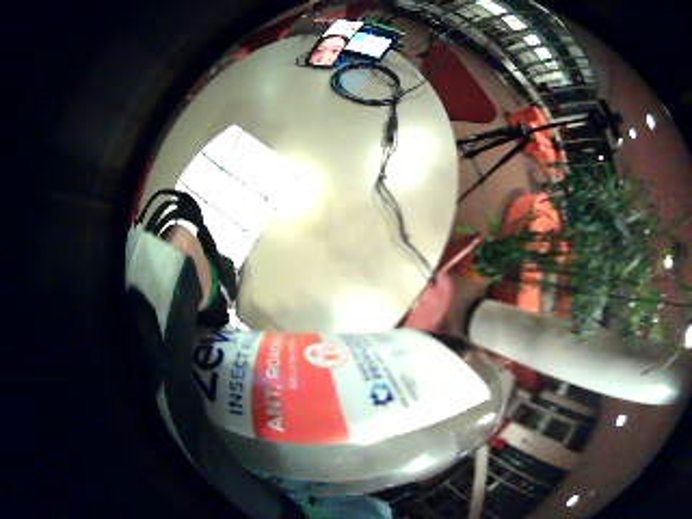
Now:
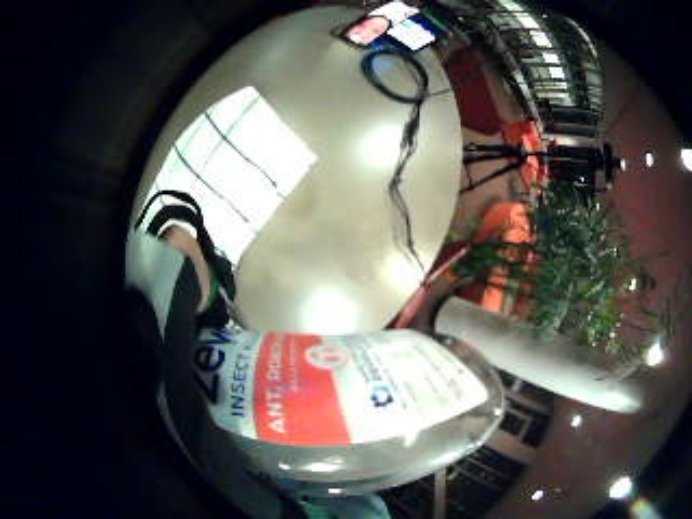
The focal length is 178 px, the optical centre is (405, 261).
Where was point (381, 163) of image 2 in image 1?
[364, 164]
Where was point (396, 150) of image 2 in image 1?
[378, 150]
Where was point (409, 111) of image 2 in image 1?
[385, 112]
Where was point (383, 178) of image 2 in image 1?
[368, 177]
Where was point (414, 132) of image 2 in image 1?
[392, 130]
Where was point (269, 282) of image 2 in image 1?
[272, 285]
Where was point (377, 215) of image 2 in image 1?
[367, 213]
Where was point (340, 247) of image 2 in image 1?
[334, 248]
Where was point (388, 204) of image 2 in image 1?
[376, 201]
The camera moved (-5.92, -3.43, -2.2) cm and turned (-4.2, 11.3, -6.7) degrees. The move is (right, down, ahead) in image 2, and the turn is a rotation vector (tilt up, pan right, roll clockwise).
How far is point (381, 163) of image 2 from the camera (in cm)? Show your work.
Match in image 1: (364, 164)
Lens distortion: too large to triangulate
Estimated depth ≈ 26.5 cm
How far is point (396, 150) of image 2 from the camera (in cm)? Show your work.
Match in image 1: (378, 150)
Lens distortion: too large to triangulate
Estimated depth ≈ 27.3 cm
